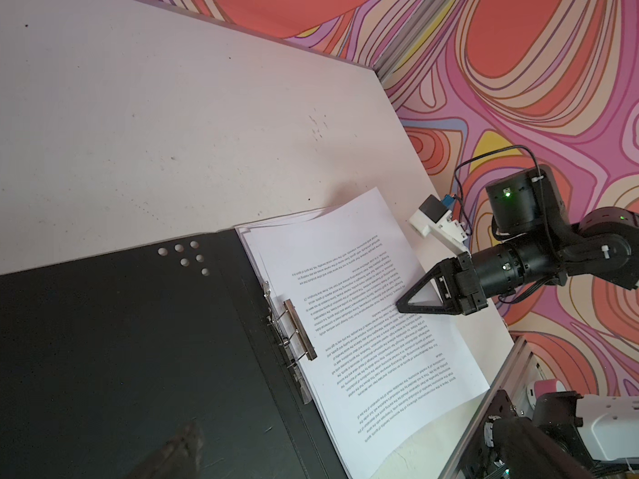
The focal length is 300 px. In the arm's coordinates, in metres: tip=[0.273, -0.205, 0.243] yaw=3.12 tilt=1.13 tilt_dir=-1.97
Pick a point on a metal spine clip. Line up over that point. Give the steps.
Metal spine clip: at (274, 320)
Going straight down, the gripper lands at: (177, 454)
Error right in the image ≈ 0.069 m
Error up in the image ≈ 0.125 m
Image right, in the arm's axes = (cos(yaw), sin(yaw)) = (cos(3.12), sin(3.12)) = (-1.000, 0.022)
Image up, in the arm's axes = (-sin(yaw), cos(yaw)) = (-0.022, -1.000)
Move = error right × image right + error up × image up = 0.069 × (-1.000, 0.022) + 0.125 × (-0.022, -1.000) = (-0.072, -0.123) m
Target = tip + move = (0.273, -0.205) + (-0.072, -0.123) = (0.201, -0.328) m
Length of the move = √((-0.072)² + (-0.123)²) = 0.143 m
Already lined up (within 0.02 m)? 0.143 ≥ 0.02, so no
